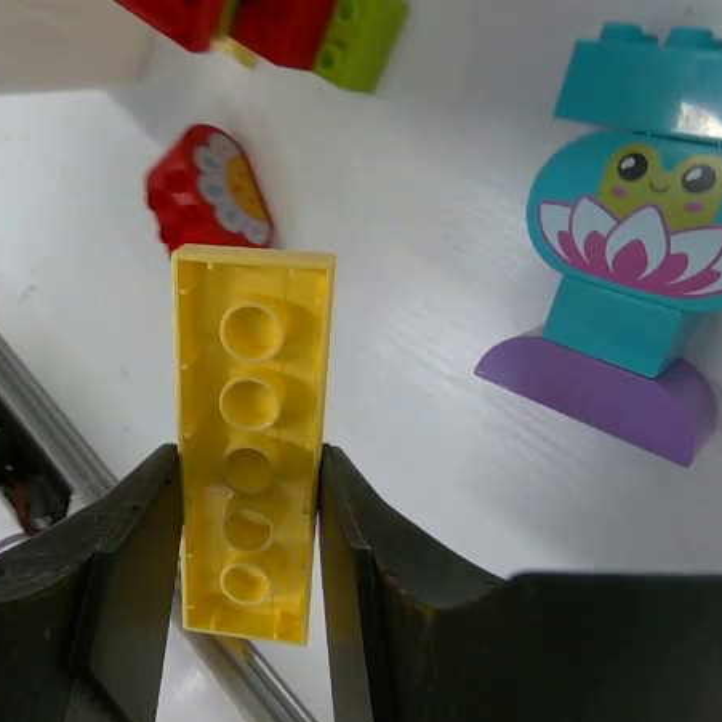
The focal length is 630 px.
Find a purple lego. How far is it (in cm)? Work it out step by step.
Position in the image: (665, 415)
Edges: (512, 338), (714, 426)
Span in the image = sqrt((714 - 512)^2 + (426 - 338)^2) = 220 px
Actual span: about 5.9 cm
Depth = focal length * actual span / span in the image = 630 * 5.9 / 220 = 16.9 cm
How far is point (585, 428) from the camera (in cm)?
20.9
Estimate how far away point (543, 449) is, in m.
0.221
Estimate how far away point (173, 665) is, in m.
0.431
